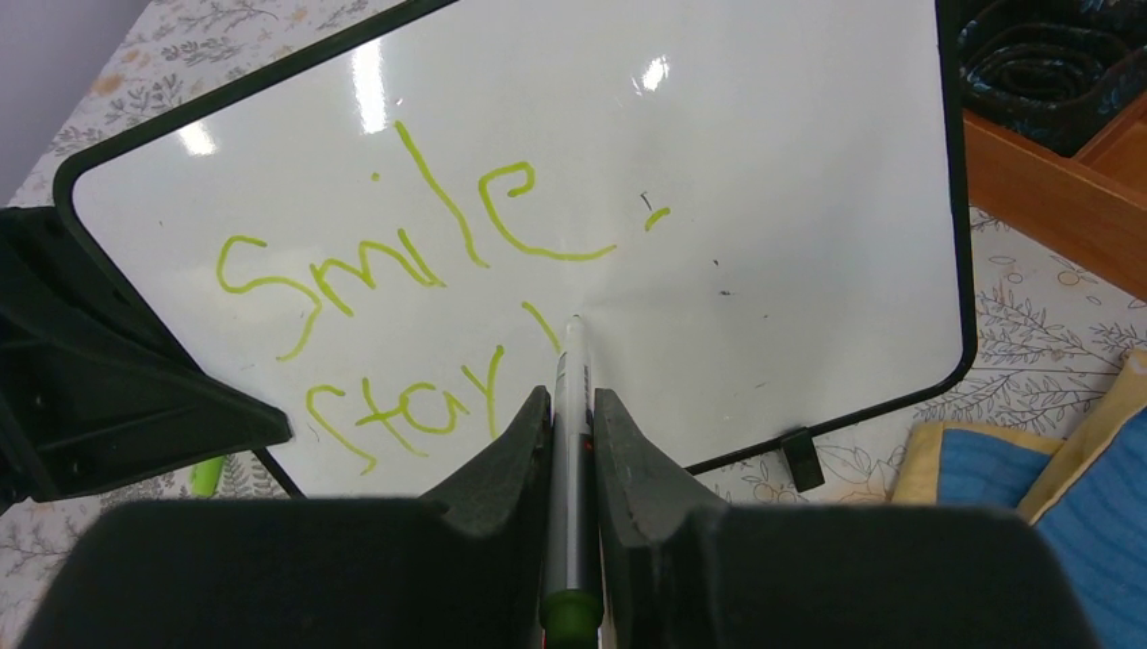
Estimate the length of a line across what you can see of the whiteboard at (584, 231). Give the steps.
Real size ≈ 31.3 cm
Edges: (126, 279), (948, 194)
Size in pixels = sqrt((948 - 126)^2 + (279 - 194)^2) = 826 px
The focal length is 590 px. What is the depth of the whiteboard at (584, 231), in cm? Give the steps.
Depth = focal length * real size / size in pixels = 590 * 31.3 / 826 = 22.4 cm
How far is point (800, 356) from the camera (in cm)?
24.9
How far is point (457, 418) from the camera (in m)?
0.254
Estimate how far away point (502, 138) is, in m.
0.200
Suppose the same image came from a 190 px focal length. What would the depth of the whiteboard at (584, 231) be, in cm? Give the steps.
Depth = focal length * real size / size in pixels = 190 * 31.3 / 826 = 7.2 cm
